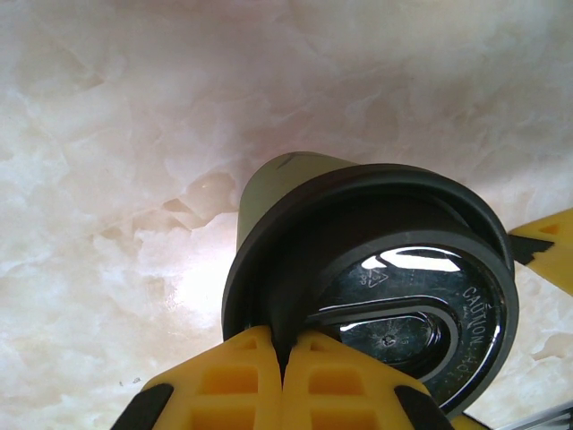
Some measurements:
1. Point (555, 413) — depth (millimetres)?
Around 320 millimetres.
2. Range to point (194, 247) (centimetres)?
About 20 centimetres.
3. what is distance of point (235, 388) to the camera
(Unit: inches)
I'd say 3 inches.
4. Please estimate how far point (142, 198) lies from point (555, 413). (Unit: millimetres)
About 399 millimetres.
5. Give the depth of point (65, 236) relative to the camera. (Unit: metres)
Close to 0.18 metres.
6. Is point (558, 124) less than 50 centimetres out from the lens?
Yep.
